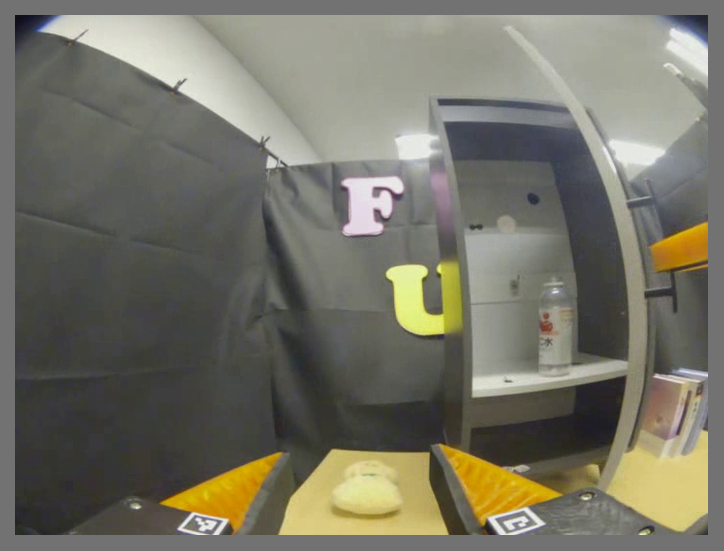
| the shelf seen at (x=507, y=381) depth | 20 inches |
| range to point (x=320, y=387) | 42 inches |
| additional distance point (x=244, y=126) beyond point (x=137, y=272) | 42 inches |
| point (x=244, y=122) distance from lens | 69 inches |
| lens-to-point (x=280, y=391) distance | 43 inches |
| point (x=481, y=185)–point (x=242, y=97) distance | 73 inches |
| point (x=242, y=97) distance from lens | 68 inches |
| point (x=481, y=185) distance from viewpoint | 33 inches |
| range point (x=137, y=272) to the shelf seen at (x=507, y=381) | 37 inches |
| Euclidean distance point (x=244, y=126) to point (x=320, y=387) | 73 inches |
